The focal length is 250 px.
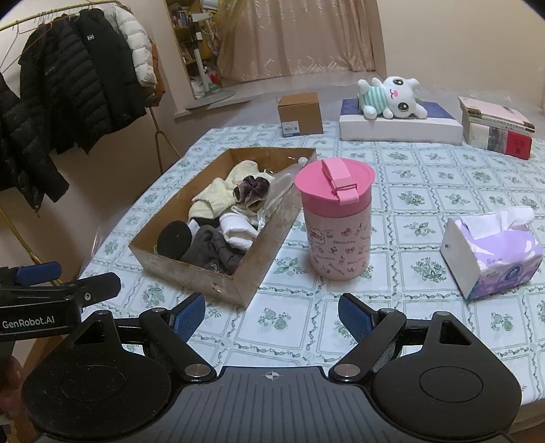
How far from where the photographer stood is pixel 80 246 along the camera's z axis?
1187mm

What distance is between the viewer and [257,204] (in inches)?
15.76

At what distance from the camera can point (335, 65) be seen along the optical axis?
5.817 feet

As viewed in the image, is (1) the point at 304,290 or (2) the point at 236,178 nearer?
(1) the point at 304,290

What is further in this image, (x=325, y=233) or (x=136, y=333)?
(x=325, y=233)

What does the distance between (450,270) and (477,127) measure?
1.676ft

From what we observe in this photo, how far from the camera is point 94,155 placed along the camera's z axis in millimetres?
1192

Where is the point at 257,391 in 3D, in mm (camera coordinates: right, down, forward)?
(-3, 35, 50)

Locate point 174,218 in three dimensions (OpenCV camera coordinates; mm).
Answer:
(-182, -32, 455)

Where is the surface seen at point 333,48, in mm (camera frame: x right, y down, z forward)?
(514, -1571, 1670)

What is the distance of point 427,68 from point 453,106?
0.50m

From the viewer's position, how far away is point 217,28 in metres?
1.38

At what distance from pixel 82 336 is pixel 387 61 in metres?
1.61

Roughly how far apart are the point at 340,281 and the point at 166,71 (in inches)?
73.78

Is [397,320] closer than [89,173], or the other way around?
[397,320]

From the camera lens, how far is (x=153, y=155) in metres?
1.65

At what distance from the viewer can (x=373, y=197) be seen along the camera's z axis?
44.2 cm

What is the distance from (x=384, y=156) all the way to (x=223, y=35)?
2.12m

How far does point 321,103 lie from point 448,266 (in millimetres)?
892

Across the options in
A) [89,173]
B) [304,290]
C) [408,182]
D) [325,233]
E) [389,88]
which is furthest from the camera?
[89,173]

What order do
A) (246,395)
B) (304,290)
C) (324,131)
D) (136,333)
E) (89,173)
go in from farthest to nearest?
(89,173) → (324,131) → (304,290) → (136,333) → (246,395)

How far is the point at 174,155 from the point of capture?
1.86 metres

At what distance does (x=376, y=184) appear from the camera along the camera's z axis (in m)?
0.47
